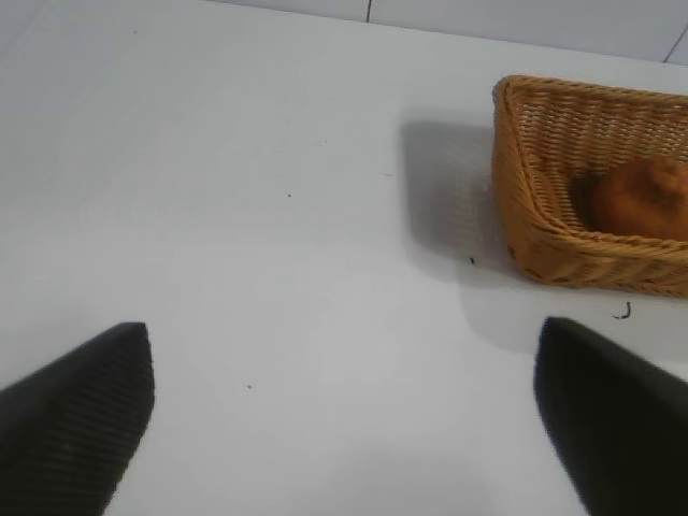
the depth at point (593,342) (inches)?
Approx. 4.1 inches
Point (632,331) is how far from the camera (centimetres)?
Approx. 45.2 centimetres
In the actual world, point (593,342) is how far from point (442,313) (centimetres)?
Approx. 33.8 centimetres
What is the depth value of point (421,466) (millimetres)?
Approx. 365 millimetres
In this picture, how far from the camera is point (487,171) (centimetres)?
Approx. 55.2 centimetres
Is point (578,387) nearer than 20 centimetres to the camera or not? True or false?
True
